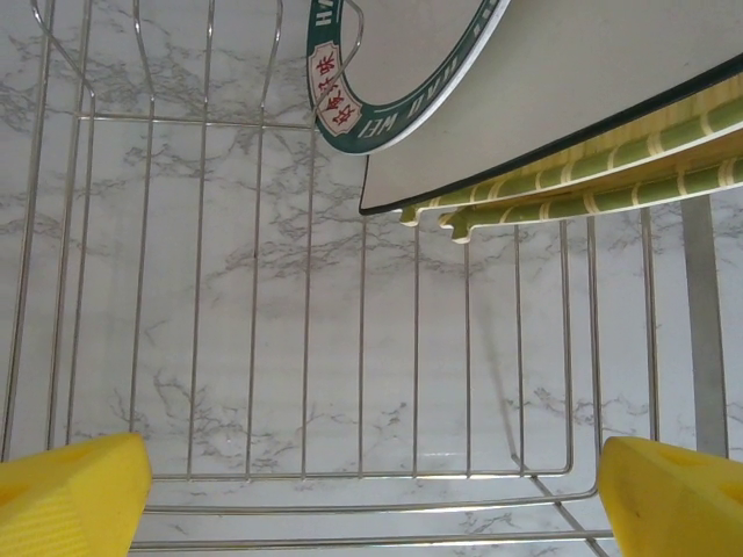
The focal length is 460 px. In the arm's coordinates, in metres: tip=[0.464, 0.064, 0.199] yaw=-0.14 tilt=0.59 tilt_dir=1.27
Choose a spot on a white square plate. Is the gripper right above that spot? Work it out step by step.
White square plate: pixel (557, 105)
Where the gripper would land: (344, 389)
Offset right in the image ≈ 0.068 m
Offset up in the image ≈ 0.106 m
Image right, in the arm's axes = (cos(yaw), sin(yaw)) = (cos(-0.14), sin(-0.14)) = (0.990, -0.140)
Image up, in the arm's axes = (-sin(yaw), cos(yaw)) = (0.140, 0.990)
Move = offset right × image right + offset up × image up = 0.068 × (0.990, -0.140) + 0.106 × (0.140, 0.990) = (0.082, 0.095) m
Goal = tip + move = (0.464, 0.064) + (0.082, 0.095) = (0.546, 0.159) m
Distance to move = √(0.082² + 0.095²) = 0.125 m
Lined up (within 0.02 m)? 0.125 ≥ 0.02, so no
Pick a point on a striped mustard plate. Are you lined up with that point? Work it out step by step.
Striped mustard plate: pixel (632, 179)
Where the gripper would land: (344, 389)
Offset right in the image ≈ 0.113 m
Offset up in the image ≈ 0.092 m
Image right, in the arm's axes = (cos(yaw), sin(yaw)) = (cos(-0.14), sin(-0.14)) = (0.990, -0.140)
Image up, in the arm's axes = (-sin(yaw), cos(yaw)) = (0.140, 0.990)
Move = offset right × image right + offset up × image up = 0.113 × (0.990, -0.140) + 0.092 × (0.140, 0.990) = (0.125, 0.075) m
Goal = tip + move = (0.464, 0.064) + (0.125, 0.075) = (0.589, 0.139) m
Distance to move = √(0.125² + 0.075²) = 0.146 m
Lined up (within 0.02 m)? 0.146 ≥ 0.02, so no
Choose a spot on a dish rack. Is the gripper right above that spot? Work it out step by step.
Dish rack: pixel (361, 349)
Where the gripper would land: (344, 389)
Offset right in the image ≈ 0.011 m
Offset up in the image ≈ 0.024 m
Image right, in the arm's axes = (cos(yaw), sin(yaw)) = (cos(-0.14), sin(-0.14)) = (0.990, -0.140)
Image up, in the arm's axes = (-sin(yaw), cos(yaw)) = (0.140, 0.990)
Move = offset right × image right + offset up × image up = 0.011 × (0.990, -0.140) + 0.024 × (0.140, 0.990) = (0.014, 0.022) m
Goal = tip + move = (0.464, 0.064) + (0.014, 0.022) = (0.478, 0.086) m
Distance to move = √(0.014² + 0.022²) = 0.026 m
Lined up (within 0.02 m)? 0.026 ≥ 0.02, so no
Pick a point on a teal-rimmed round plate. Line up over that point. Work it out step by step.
Teal-rimmed round plate: pixel (383, 110)
Where the gripper would land: (344, 389)
Offset right in the image ≈ 0.015 m
Offset up in the image ≈ 0.134 m
Image right, in the arm's axes = (cos(yaw), sin(yaw)) = (cos(-0.14), sin(-0.14)) = (0.990, -0.140)
Image up, in the arm's axes = (-sin(yaw), cos(yaw)) = (0.140, 0.990)
Move = offset right × image right + offset up × image up = 0.015 × (0.990, -0.140) + 0.134 × (0.140, 0.990) = (0.034, 0.131) m
Goal = tip + move = (0.464, 0.064) + (0.034, 0.131) = (0.498, 0.195) m
Distance to move = √(0.034² + 0.131²) = 0.135 m
Lined up already (within 0.02 m)? 0.135 ≥ 0.02, so no
